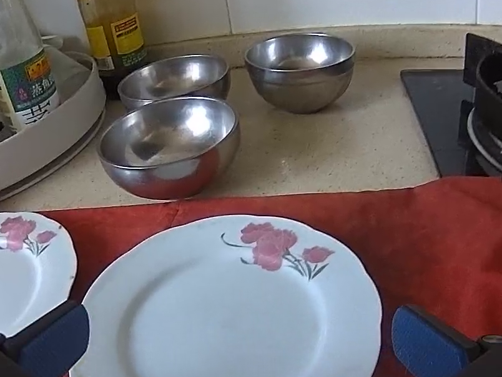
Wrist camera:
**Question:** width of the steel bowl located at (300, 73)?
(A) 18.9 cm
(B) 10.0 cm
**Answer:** (B) 10.0 cm

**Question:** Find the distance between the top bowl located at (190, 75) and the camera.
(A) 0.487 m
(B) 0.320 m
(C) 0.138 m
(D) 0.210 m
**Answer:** (A) 0.487 m

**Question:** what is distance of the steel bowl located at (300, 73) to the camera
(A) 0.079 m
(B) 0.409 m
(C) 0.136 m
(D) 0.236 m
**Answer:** (B) 0.409 m

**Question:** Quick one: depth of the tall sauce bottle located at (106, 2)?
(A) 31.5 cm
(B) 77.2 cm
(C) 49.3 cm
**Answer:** (C) 49.3 cm

